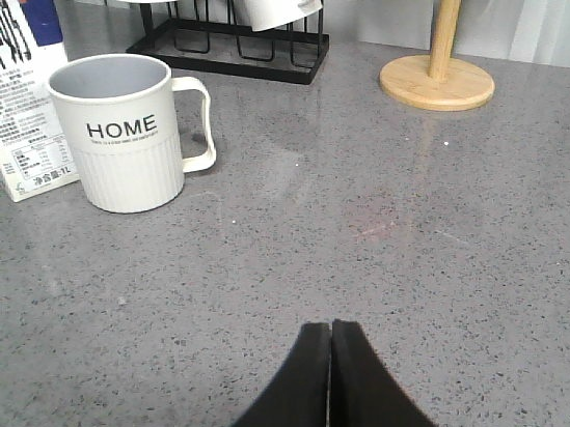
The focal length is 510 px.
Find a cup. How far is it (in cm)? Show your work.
Location: (139, 168)
Opposite edges: (114, 54), (167, 201)
Size in the image = √((167 - 114)² + (201 - 54)²) = 156 px
Actual size ≈ 12.1 cm
Depth = focal length · actual size / size in the image = 510 · 12.1 / 156 = 39.6 cm
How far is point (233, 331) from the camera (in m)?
0.314
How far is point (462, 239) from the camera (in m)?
0.393
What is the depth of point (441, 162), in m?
0.480
